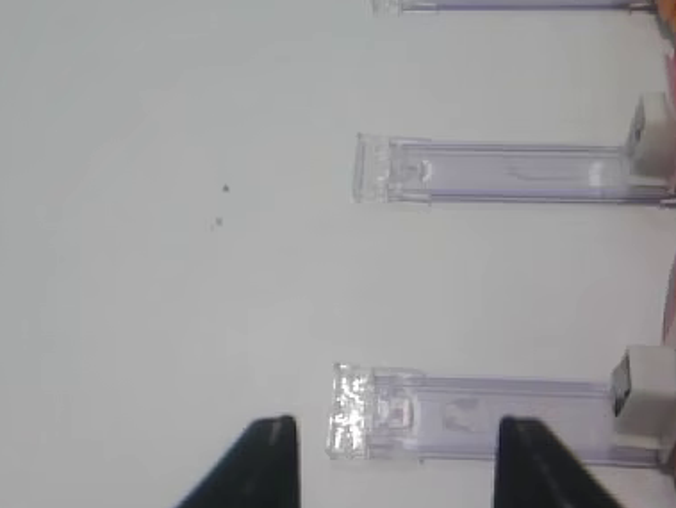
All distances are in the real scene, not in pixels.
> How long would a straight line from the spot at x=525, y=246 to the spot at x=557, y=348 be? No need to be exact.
5 centimeters.
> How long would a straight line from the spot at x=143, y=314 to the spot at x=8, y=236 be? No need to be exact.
8 centimeters.
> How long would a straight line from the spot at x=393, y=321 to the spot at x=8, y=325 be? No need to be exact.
16 centimeters.
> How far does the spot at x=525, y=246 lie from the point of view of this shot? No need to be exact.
38 centimeters.
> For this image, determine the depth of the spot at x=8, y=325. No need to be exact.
38 centimeters.
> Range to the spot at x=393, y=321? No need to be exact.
36 centimeters.
